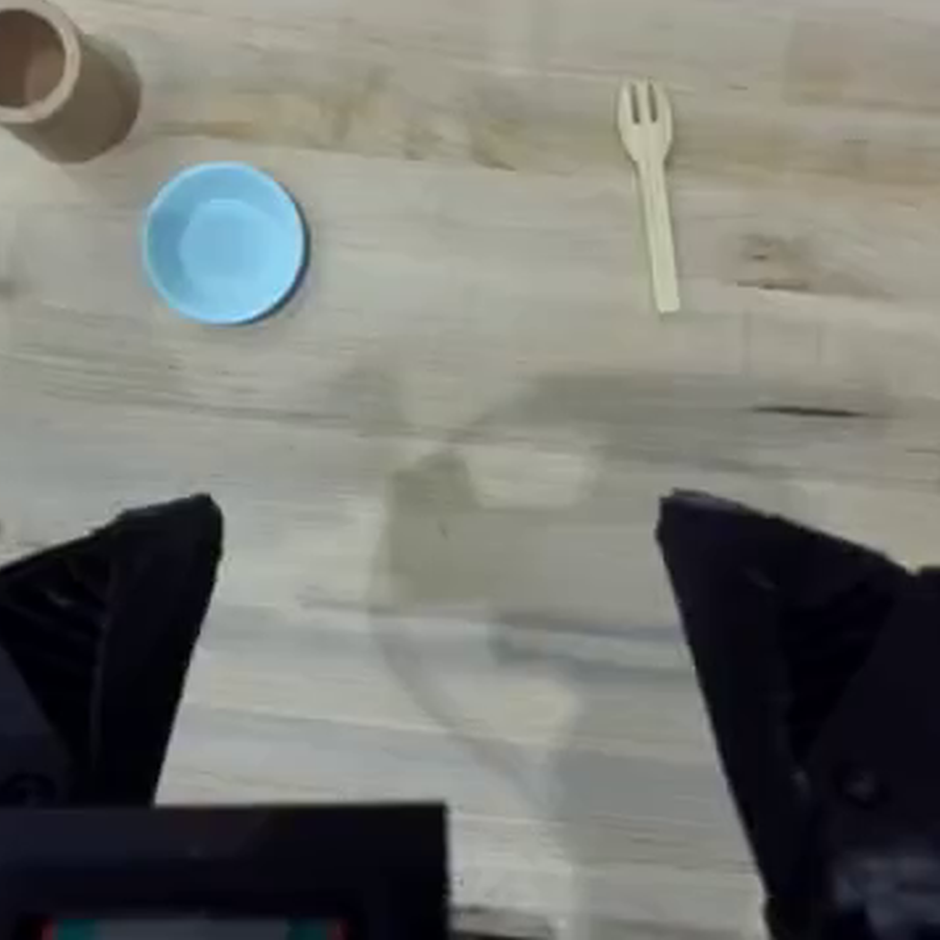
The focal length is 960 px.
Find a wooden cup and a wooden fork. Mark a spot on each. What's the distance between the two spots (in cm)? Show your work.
Wooden cup: at (48, 82), depth ≈ 46.3 cm
Wooden fork: at (646, 109), depth ≈ 47.6 cm
Difference across the image ≈ 29.0 cm
Depth difference = 47.6 - 46.3 = 1.3 cm
Total distance = √(difference across the image² + depth difference²) = √(29.0² + 1.3²) = 29.0 cm
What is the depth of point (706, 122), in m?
0.48
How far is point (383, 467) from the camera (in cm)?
48.5
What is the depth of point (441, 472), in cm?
48.4
